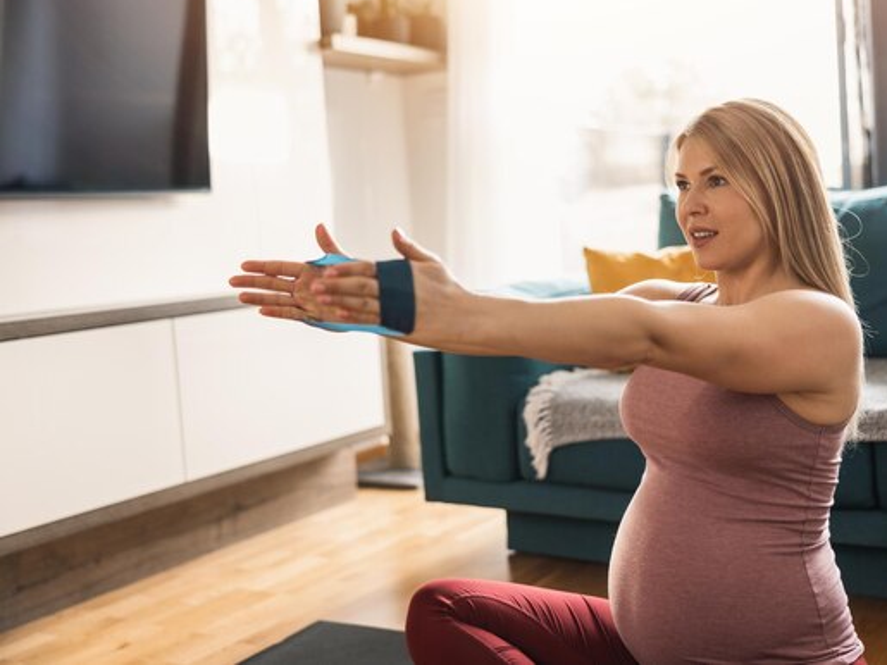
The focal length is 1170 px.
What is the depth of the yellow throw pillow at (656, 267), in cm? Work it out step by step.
Edge pixels: (586, 275), (712, 274)
Actual span ≈ 33.4 cm
Apparent span = √((712 − 586)² + (275 − 274)²) = 126 px
Depth = focal length × actual span ÷ apparent span = 1170 × 33.4 ÷ 126 = 310.1 cm
